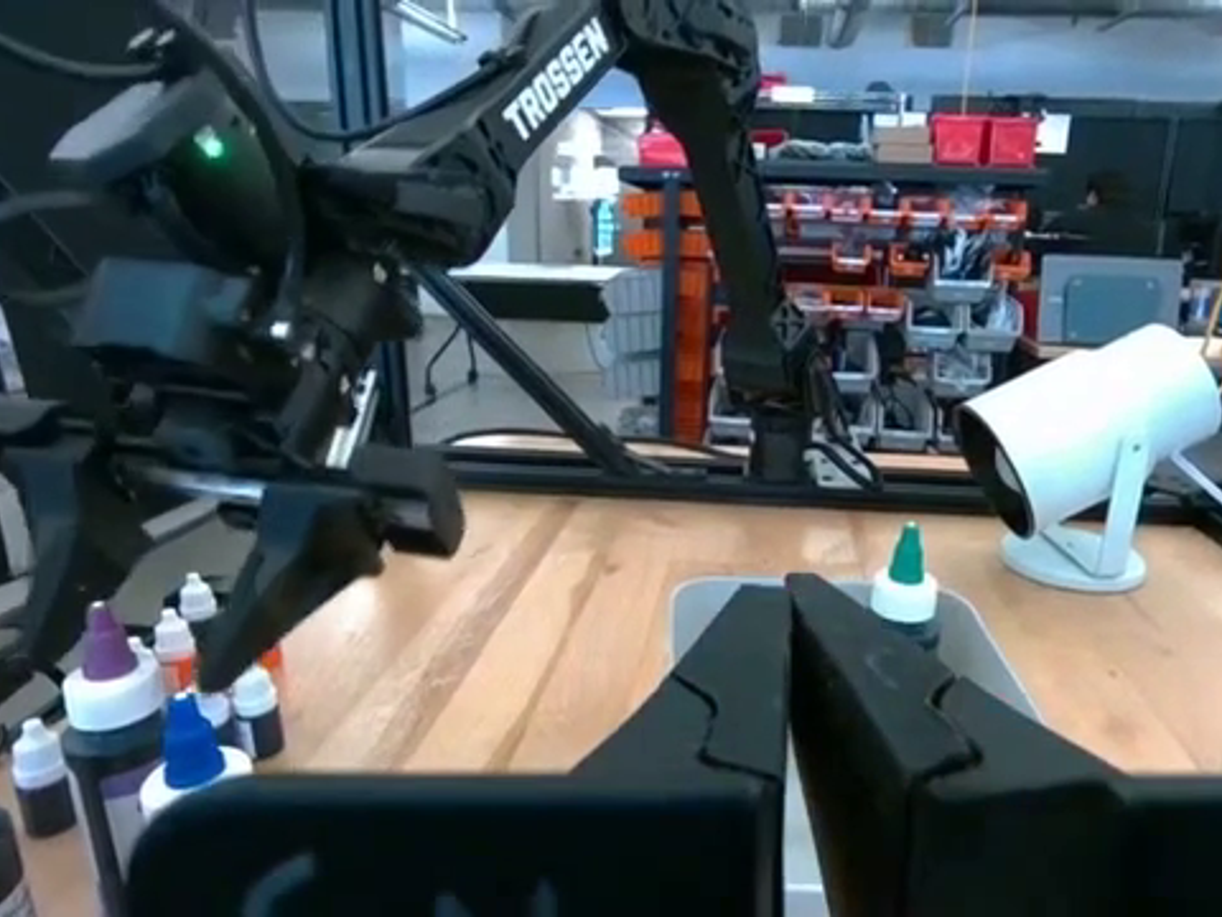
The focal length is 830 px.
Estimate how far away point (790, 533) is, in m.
0.677
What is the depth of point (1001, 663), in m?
0.339
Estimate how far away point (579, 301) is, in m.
2.875
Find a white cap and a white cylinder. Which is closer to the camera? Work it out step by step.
White cap: at (34, 752), depth: about 33.0 cm
White cylinder: at (1047, 424), depth: about 55.7 cm
Comparison: 33.0 < 55.7
Closer to the camera: white cap
